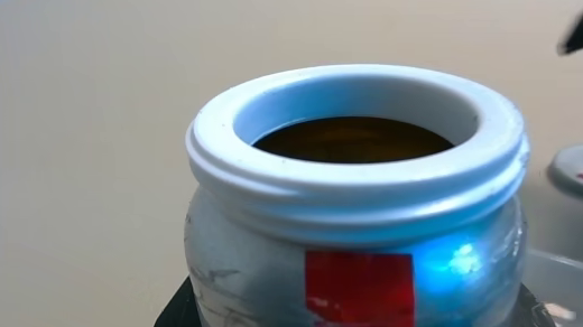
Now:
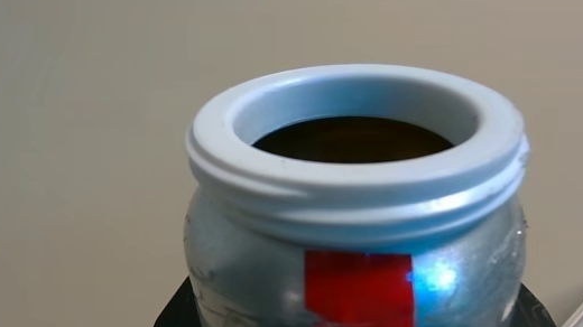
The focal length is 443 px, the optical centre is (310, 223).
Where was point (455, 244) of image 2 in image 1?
moved
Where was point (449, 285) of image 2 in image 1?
moved
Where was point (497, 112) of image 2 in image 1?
on the gripper
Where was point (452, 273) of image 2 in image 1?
moved
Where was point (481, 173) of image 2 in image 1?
on the gripper
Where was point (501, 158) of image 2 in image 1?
on the gripper
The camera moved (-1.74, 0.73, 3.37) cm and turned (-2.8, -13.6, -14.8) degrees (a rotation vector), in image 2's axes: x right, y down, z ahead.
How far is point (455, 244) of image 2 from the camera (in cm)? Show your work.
Same point in image 1: it moved, so can't triangulate
Estimated depth ≈ 6.5 cm
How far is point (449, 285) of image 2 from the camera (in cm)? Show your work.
Same point in image 1: it moved, so can't triangulate
Estimated depth ≈ 6.4 cm
